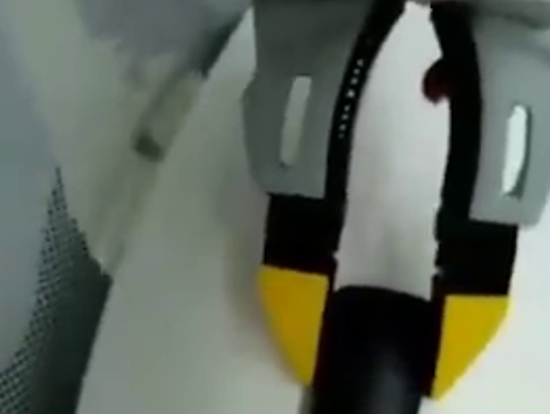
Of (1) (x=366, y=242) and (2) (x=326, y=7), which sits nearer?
(2) (x=326, y=7)

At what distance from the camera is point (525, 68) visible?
101 millimetres

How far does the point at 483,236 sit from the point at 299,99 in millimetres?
137

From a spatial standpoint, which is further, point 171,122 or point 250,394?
point 171,122

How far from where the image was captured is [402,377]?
0.483ft

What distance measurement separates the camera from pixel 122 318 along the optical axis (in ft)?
0.614

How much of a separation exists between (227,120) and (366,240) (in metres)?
0.098

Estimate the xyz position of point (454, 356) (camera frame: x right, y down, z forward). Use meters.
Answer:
(0.059, 0.050, 0.134)

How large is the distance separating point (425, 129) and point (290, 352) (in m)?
0.135

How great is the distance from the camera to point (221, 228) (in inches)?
7.96

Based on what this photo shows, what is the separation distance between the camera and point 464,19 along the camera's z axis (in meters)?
0.103

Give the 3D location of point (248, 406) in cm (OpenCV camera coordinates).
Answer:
(-1.3, 7.8, 16.3)

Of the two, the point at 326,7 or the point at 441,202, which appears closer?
the point at 326,7

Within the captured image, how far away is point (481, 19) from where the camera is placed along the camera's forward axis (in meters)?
0.100

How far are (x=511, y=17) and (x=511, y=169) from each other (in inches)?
4.85

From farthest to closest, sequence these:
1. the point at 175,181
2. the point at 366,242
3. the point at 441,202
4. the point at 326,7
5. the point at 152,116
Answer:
the point at 152,116 > the point at 175,181 > the point at 366,242 > the point at 441,202 > the point at 326,7

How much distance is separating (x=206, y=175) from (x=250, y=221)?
1.39 inches

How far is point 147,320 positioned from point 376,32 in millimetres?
145

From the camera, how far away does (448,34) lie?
11.2 cm

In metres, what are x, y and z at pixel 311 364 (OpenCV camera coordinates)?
(0.012, 0.056, 0.151)

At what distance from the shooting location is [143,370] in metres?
0.175

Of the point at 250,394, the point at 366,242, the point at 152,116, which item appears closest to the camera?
the point at 250,394

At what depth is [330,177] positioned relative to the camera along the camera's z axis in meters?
0.129
